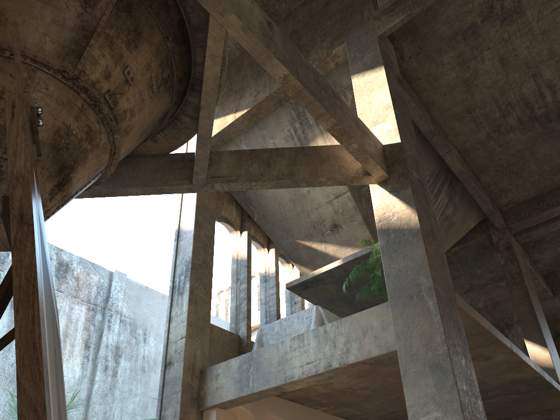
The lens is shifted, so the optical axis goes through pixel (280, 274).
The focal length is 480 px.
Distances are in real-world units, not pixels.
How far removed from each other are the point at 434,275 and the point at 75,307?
45.7 metres

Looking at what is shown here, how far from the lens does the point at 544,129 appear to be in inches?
434

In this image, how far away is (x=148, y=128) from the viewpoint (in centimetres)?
580

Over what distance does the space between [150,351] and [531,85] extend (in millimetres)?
46913

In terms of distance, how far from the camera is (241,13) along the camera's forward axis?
194 inches

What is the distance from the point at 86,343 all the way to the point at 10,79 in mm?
46370

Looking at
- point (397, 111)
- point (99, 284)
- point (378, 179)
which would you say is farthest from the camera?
point (99, 284)

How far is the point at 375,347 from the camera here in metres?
6.40

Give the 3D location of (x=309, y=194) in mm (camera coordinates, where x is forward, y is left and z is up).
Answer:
(10321, -628, 1730)

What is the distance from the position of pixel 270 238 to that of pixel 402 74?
4.76 metres

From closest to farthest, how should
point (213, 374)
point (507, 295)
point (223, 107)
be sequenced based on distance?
point (213, 374), point (223, 107), point (507, 295)

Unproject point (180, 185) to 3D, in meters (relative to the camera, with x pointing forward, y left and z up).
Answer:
(6.89, 1.42, 1.29)

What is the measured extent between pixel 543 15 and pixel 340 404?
27.3 ft

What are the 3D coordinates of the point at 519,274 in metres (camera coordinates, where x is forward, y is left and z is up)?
(12.54, -6.24, 0.00)

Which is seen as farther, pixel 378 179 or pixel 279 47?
pixel 378 179

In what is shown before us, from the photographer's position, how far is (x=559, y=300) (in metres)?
17.8

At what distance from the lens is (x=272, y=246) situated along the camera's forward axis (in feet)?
38.9

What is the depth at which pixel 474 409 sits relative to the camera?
5.27 meters

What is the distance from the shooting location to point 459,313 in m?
6.12

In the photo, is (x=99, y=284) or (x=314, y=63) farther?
(x=99, y=284)

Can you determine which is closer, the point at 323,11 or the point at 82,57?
the point at 82,57

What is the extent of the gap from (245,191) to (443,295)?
632cm

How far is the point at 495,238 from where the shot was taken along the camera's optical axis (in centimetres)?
1336
